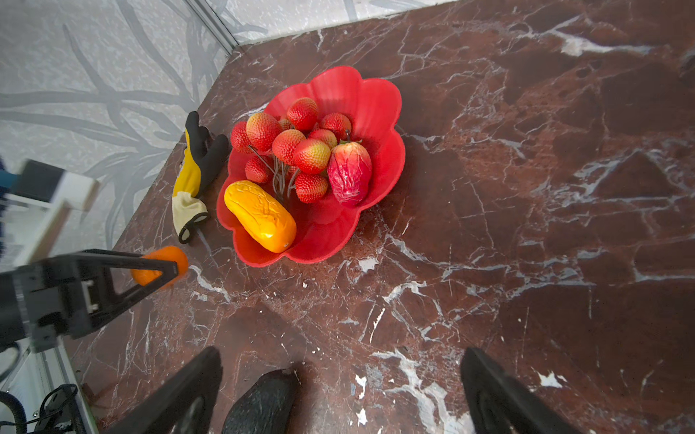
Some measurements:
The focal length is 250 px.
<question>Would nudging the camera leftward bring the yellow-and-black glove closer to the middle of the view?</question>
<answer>yes</answer>
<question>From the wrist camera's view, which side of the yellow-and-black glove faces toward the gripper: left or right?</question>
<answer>right</answer>
